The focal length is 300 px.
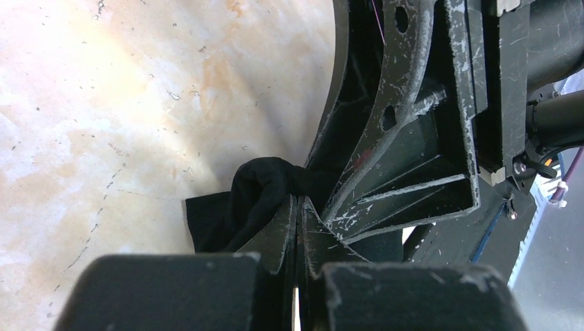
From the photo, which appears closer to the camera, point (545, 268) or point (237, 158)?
point (237, 158)

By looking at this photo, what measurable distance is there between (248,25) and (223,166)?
90 millimetres

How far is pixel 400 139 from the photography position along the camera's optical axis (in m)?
0.122

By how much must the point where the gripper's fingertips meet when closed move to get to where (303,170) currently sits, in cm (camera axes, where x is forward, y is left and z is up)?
(0.2, -0.3, 1.7)

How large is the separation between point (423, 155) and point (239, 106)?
0.342ft

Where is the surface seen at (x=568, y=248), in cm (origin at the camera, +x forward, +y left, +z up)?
(38.4, -35.5, -10.8)

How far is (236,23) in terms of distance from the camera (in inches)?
7.10

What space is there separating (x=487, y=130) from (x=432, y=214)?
4.4 centimetres

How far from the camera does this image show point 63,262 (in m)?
0.124

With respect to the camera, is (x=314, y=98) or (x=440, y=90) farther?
(x=314, y=98)

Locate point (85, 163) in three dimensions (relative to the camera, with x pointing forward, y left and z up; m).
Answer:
(0.132, 0.095, 0.001)

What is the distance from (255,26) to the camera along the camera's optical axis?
0.614 feet

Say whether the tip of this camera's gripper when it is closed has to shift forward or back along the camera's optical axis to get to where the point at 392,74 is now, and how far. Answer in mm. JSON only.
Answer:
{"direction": "back", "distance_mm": 48}

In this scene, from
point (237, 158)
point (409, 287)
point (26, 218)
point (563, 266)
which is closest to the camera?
point (409, 287)

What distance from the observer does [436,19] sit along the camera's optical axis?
0.088 meters

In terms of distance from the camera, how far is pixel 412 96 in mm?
98

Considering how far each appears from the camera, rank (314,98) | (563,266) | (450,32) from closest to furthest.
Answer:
(450,32)
(314,98)
(563,266)

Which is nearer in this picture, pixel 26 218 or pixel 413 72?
pixel 413 72

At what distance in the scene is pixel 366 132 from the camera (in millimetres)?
119

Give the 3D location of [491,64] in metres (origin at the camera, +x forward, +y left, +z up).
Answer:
(0.099, -0.065, 0.034)

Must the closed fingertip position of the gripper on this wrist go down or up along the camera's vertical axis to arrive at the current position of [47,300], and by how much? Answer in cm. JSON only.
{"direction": "down", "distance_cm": 3.6}

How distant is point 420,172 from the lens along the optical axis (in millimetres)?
132

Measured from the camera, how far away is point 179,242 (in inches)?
5.85

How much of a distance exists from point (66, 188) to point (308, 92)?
0.144 metres

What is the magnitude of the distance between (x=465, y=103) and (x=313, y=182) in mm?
75

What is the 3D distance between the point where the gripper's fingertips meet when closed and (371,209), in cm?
3.6

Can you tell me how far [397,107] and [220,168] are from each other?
101 mm
